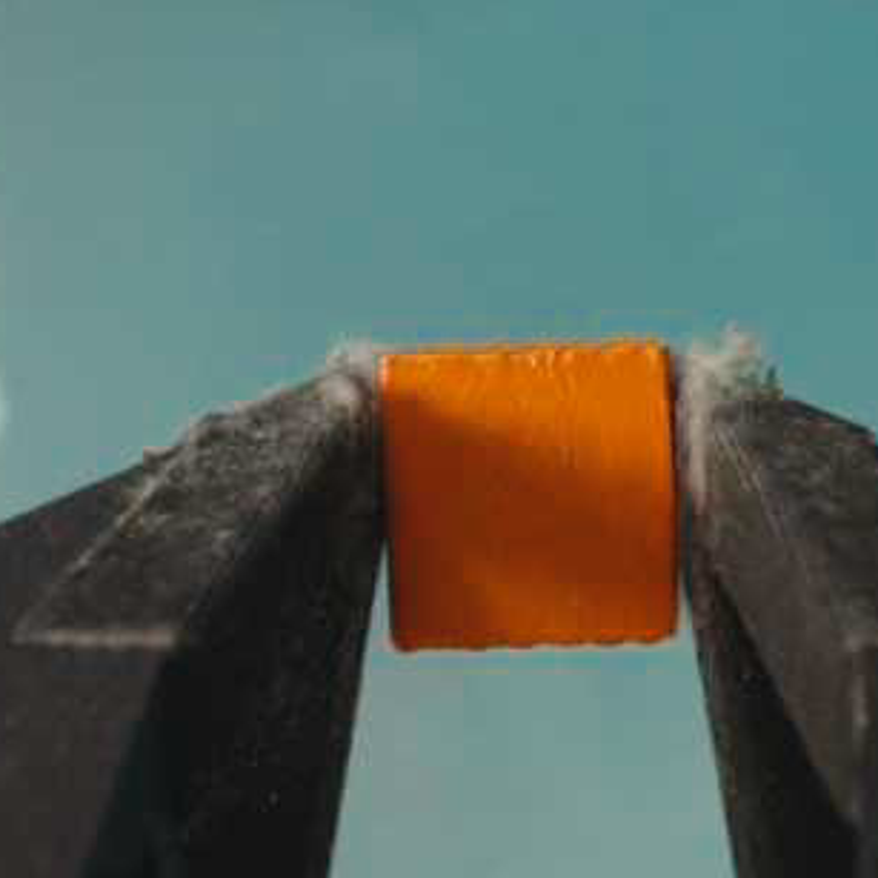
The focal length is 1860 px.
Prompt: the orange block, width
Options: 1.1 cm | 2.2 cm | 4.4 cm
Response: 2.2 cm

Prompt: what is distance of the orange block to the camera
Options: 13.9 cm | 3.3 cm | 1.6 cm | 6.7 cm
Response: 13.9 cm

